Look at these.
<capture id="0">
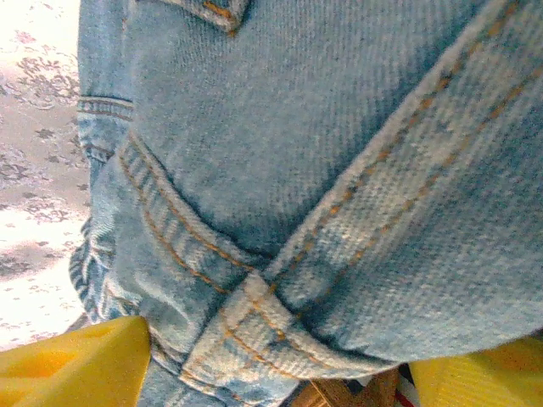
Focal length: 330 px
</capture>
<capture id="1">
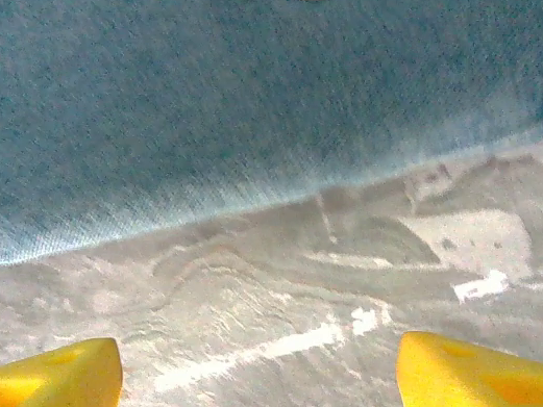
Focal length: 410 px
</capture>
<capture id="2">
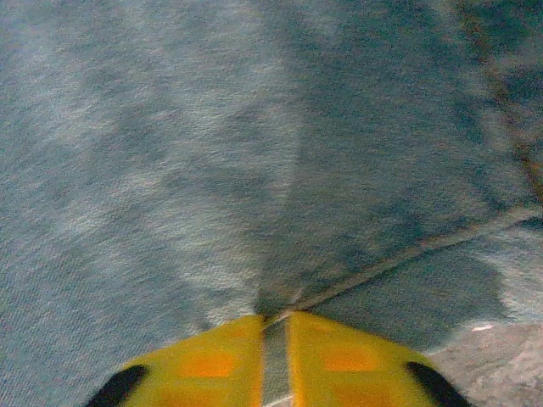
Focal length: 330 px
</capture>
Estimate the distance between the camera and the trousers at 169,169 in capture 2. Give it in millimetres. 92
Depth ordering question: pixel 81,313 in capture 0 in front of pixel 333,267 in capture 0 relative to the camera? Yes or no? No.
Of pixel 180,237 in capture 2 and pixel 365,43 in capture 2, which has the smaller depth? pixel 365,43 in capture 2
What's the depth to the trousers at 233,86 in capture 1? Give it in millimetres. 119
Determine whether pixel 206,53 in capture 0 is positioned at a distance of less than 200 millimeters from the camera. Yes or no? Yes.
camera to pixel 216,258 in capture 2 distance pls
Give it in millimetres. 93
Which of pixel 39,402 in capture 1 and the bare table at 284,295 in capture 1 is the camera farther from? bare table at 284,295 in capture 1
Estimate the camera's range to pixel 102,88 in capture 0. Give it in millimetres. 208
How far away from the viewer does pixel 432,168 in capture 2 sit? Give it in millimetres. 78
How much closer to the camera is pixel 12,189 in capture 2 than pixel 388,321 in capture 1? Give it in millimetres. 26
